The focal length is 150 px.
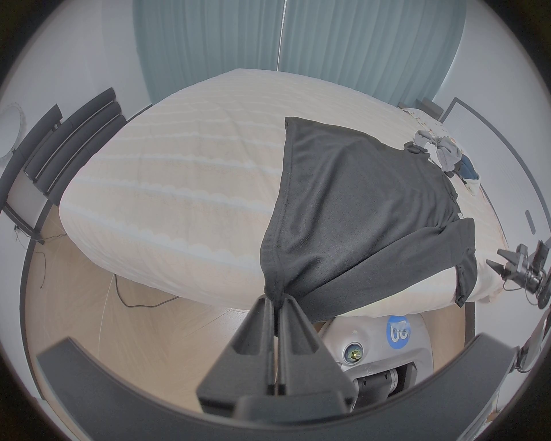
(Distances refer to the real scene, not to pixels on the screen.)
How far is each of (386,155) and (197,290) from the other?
46.9 cm

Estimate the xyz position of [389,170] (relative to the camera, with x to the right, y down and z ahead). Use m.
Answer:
(0.242, -0.105, 0.257)

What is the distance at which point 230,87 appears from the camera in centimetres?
50.2

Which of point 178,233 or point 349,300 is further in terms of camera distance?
point 178,233

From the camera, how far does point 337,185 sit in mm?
213

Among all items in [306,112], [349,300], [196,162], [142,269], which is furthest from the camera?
[306,112]

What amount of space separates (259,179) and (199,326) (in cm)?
55.3

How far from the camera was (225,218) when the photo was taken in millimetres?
184

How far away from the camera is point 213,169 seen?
0.225m

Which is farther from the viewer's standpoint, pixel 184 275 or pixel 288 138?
pixel 288 138

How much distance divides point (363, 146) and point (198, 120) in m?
0.408

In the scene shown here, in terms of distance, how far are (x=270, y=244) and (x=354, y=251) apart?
0.100 m

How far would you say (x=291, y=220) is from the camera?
0.175 m

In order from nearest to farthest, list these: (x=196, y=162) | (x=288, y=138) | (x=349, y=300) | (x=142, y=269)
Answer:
(x=349, y=300)
(x=142, y=269)
(x=196, y=162)
(x=288, y=138)

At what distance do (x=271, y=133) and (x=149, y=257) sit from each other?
12.62 inches

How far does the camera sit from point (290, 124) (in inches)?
11.73

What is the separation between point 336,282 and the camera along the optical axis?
0.150 metres

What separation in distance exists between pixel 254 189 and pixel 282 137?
158 millimetres

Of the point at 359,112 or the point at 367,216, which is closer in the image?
the point at 367,216

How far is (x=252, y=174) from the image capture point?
0.227m

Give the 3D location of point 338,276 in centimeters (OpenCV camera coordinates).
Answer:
(7.1, 6.3, 15.3)

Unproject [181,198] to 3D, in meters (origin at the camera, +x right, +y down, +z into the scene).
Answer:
(-0.133, -0.031, 0.191)
